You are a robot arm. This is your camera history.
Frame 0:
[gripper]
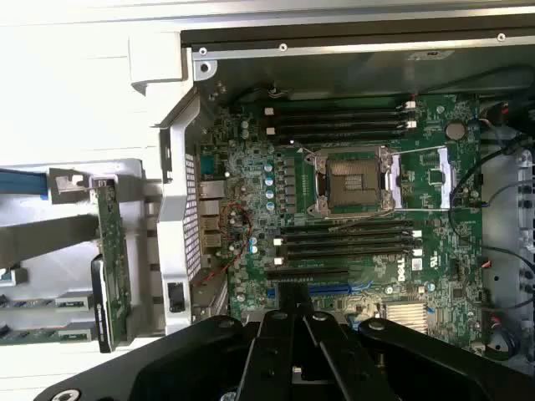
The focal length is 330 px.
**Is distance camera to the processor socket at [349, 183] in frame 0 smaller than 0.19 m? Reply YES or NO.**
NO

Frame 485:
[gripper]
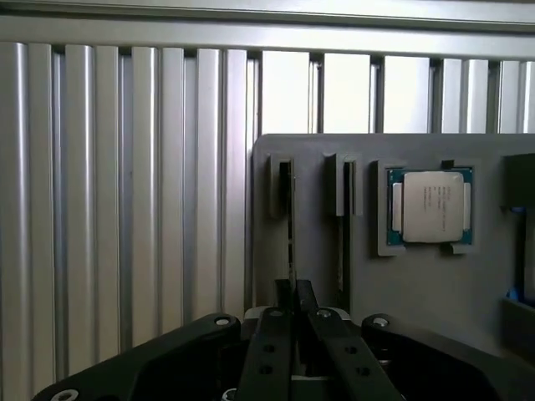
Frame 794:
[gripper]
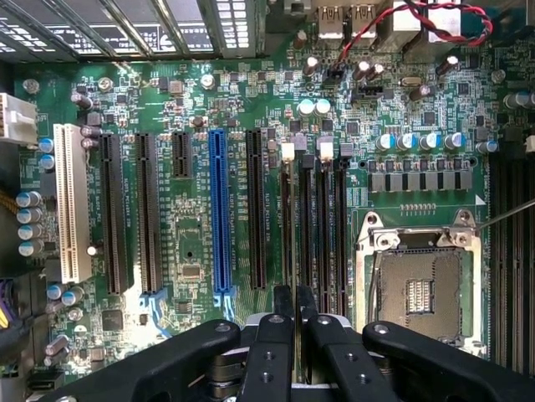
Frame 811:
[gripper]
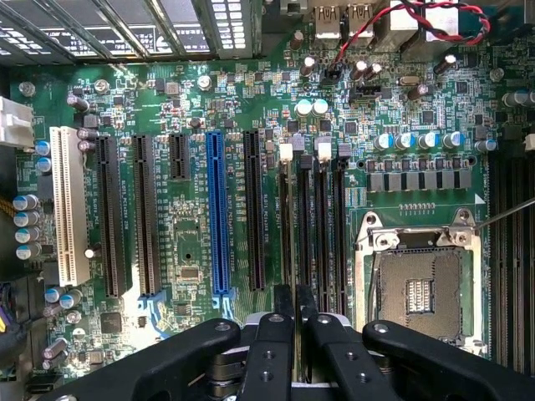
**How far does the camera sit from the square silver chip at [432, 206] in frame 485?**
around 0.192 m

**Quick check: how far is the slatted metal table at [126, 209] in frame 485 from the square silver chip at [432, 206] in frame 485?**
around 0.187 m

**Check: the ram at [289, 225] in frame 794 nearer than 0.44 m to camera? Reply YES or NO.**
YES

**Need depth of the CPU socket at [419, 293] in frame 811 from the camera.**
around 0.196 m

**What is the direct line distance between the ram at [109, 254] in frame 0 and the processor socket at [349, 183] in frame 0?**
around 0.256 m

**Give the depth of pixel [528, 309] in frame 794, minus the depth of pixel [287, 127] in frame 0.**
-0.156 m

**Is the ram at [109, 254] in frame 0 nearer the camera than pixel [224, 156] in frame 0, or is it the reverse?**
the ram at [109, 254] in frame 0

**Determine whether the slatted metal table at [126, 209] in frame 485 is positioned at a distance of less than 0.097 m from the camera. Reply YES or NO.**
NO

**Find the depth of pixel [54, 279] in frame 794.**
around 0.188 m

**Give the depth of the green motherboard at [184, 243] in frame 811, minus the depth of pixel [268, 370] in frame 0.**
0.116 m

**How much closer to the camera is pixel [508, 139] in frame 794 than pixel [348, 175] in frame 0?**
0.166 m

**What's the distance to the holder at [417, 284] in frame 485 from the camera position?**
around 0.207 m

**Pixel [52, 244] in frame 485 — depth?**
around 0.202 m

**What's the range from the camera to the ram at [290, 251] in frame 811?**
around 0.191 m

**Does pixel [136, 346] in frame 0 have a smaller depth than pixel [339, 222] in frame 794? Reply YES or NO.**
NO

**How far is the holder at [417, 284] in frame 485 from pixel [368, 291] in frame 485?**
around 0.033 m

